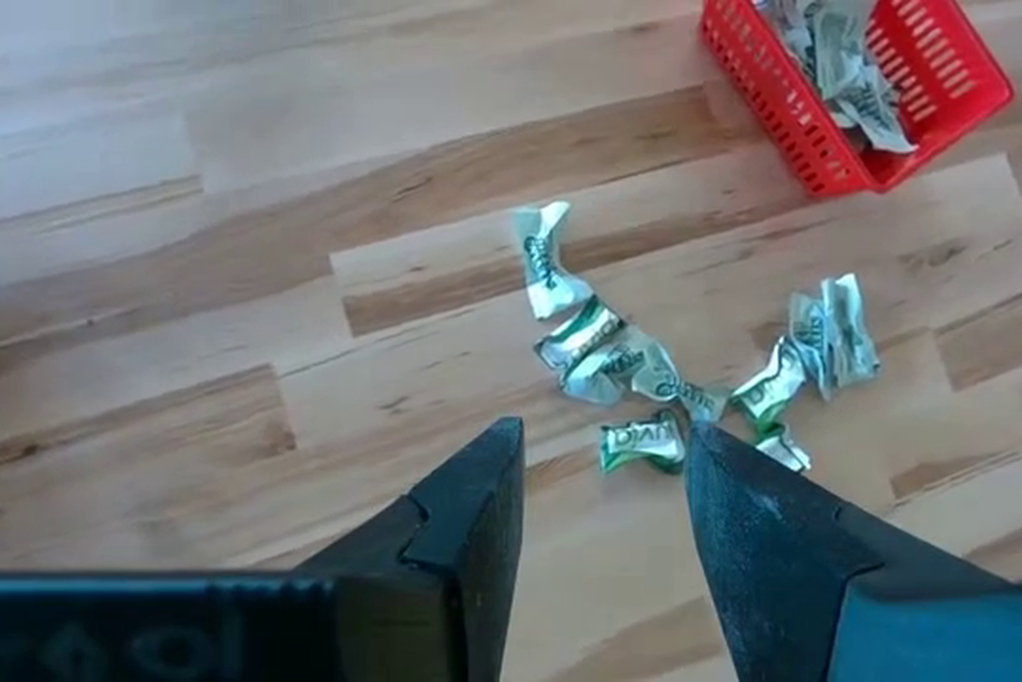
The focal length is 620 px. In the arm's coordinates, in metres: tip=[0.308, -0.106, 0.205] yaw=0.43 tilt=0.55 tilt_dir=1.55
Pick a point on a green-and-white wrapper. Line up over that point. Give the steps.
Green-and-white wrapper: pixel (559, 290)
Spot straight below the gripper: (475, 441)
Offset right in the image ≈ 0.042 m
Offset up in the image ≈ 0.077 m
Image right, in the arm's axes = (cos(yaw), sin(yaw)) = (cos(0.43), sin(0.43)) = (0.909, 0.417)
Image up, in the arm's axes = (-sin(yaw), cos(yaw)) = (-0.417, 0.909)
Move = offset right × image right + offset up × image up = 0.042 × (0.909, 0.417) + 0.077 × (-0.417, 0.909) = (0.006, 0.088) m
Goal = tip + move = (0.308, -0.106) + (0.006, 0.088) = (0.314, -0.018) m
Distance to move = √(0.006² + 0.088²) = 0.088 m
Lined up to begin with (within 0.02 m)? 0.088 ≥ 0.02, so no
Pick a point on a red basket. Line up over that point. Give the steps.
Red basket: pixel (941, 69)
Spot straight below the gripper: (475, 441)
Offset right in the image ≈ 0.260 m
Offset up in the image ≈ 0.211 m
Image right, in the arm's axes = (cos(yaw), sin(yaw)) = (cos(0.43), sin(0.43)) = (0.909, 0.417)
Image up, in the arm's axes = (-sin(yaw), cos(yaw)) = (-0.417, 0.909)
Move = offset right × image right + offset up × image up = 0.260 × (0.909, 0.417) + 0.211 × (-0.417, 0.909) = (0.148, 0.300) m
Goal = tip + move = (0.308, -0.106) + (0.148, 0.300) = (0.456, 0.194) m
Distance to move = √(0.148² + 0.300²) = 0.335 m
Lined up to begin with (within 0.02 m)? 0.335 ≥ 0.02, so no
